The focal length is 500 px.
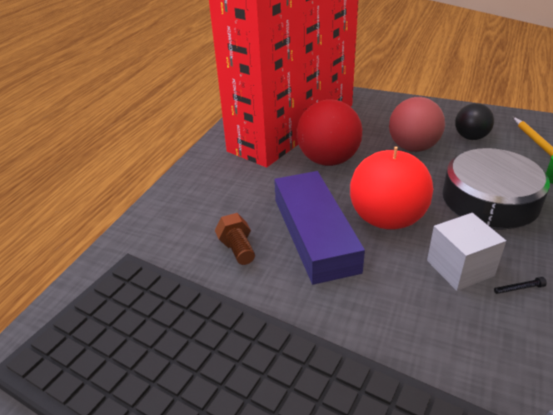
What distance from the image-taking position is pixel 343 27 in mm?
546

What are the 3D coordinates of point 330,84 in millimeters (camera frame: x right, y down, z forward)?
(61, -139, 567)

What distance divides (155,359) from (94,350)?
0.045 m

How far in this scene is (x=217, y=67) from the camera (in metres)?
0.493

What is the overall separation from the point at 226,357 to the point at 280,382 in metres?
0.040

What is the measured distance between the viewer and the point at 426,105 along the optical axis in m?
0.504

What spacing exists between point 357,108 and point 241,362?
395 millimetres

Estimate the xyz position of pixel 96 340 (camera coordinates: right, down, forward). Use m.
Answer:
(-0.123, 0.090, 0.340)

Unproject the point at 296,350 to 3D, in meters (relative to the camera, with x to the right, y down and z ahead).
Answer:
(0.013, 0.092, 0.324)

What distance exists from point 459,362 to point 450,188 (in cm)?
16.8

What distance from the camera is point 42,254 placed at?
149.4cm

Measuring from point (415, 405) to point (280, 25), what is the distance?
33.6 cm

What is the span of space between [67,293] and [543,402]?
1.130ft

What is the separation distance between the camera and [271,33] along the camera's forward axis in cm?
45.2

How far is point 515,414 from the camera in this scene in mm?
302

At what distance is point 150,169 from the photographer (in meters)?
1.838

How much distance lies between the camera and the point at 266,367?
1.035 feet

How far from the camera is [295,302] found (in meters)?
0.378
